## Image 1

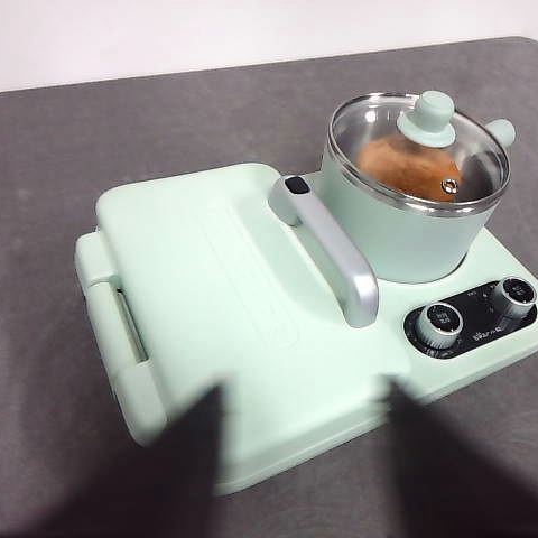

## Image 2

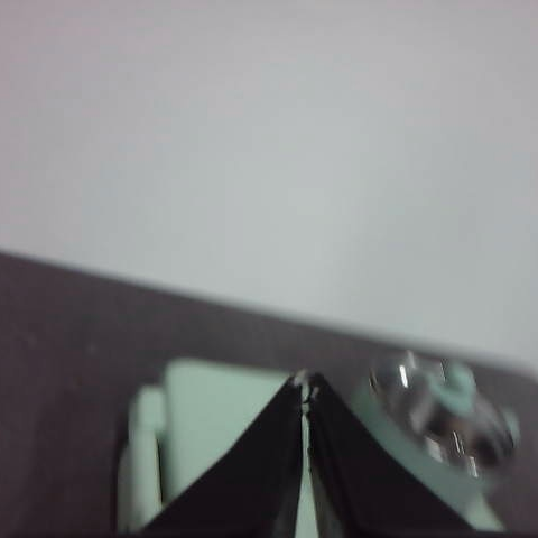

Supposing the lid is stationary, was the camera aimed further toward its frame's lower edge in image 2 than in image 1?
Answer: No.
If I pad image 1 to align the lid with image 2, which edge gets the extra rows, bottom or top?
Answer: Top.
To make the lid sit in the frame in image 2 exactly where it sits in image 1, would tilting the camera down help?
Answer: Yes.
